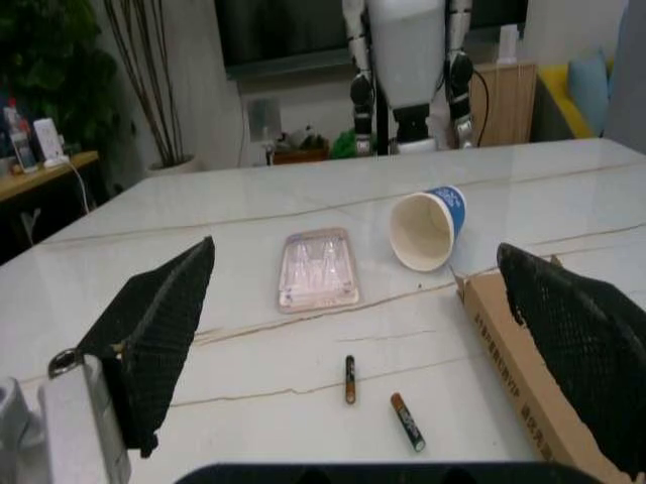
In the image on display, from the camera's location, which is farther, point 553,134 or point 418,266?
point 553,134

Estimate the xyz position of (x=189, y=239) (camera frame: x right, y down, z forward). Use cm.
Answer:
(-25.4, -0.7, 63.6)

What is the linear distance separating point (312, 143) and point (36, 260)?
1.881 meters

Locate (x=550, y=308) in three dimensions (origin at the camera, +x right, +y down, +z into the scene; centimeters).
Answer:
(6.3, 1.3, 8.8)

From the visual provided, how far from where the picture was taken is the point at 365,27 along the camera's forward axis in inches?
36.97

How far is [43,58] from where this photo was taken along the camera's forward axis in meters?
2.183

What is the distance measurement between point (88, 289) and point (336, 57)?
2.062 m

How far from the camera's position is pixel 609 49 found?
202.1cm

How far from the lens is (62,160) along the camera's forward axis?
1.571 meters

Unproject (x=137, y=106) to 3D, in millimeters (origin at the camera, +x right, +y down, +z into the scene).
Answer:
(-1551, -879, 2765)

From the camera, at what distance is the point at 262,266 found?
0.521m

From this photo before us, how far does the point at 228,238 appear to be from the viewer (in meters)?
0.618

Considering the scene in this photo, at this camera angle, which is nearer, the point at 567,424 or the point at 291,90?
the point at 567,424

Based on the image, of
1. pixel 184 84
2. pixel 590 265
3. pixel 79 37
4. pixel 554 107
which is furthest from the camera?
pixel 184 84

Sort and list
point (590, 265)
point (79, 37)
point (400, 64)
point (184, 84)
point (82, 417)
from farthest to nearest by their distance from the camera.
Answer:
point (184, 84), point (79, 37), point (400, 64), point (590, 265), point (82, 417)

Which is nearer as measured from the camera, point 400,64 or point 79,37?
point 400,64

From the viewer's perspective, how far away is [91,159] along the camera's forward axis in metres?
1.696

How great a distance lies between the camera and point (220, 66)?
2533 millimetres

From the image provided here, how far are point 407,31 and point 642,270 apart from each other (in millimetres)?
665

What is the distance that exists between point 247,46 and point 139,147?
1285mm

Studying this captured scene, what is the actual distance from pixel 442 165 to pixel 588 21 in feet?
6.697

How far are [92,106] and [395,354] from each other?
291.7 cm

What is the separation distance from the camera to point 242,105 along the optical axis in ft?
8.548
